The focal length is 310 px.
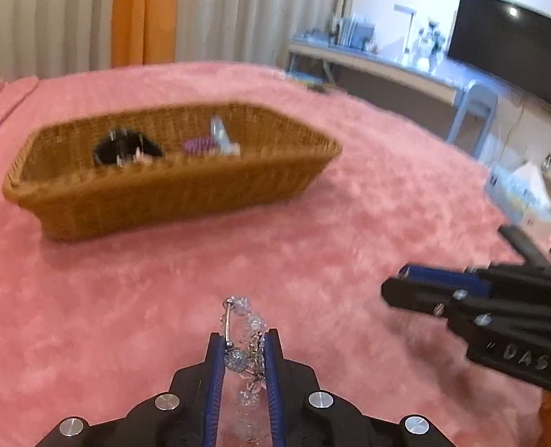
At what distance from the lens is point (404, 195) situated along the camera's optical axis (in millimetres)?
374

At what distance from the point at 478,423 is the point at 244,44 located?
231.9cm

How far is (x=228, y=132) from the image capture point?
38.6 cm

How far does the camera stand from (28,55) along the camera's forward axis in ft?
3.961

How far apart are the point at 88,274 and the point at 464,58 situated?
2.071 m

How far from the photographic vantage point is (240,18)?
1828 millimetres

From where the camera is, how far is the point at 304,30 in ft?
6.842

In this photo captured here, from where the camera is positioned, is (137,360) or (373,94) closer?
(137,360)

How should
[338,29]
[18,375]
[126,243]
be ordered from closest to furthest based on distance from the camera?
1. [18,375]
2. [126,243]
3. [338,29]

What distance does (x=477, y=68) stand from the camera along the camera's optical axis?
1383 mm

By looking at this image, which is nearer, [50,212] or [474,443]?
[474,443]

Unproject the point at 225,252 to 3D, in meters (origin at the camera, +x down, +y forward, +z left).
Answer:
(0.021, 0.225, 0.036)

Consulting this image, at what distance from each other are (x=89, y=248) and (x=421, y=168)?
49.7 centimetres

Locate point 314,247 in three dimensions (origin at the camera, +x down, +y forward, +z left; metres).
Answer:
(0.019, 0.247, -0.031)

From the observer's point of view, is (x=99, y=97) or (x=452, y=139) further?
(x=452, y=139)

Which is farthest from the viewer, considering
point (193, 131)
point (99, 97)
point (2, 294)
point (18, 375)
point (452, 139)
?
point (452, 139)

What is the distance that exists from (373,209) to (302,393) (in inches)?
10.58

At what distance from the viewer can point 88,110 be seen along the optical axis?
0.518m

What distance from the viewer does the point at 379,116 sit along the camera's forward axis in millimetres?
829

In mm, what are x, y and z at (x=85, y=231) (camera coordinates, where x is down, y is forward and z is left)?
(2, 204, 142)

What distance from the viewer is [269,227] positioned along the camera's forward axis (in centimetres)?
26.0

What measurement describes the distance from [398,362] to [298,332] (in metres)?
0.066

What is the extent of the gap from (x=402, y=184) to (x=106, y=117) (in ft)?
1.243
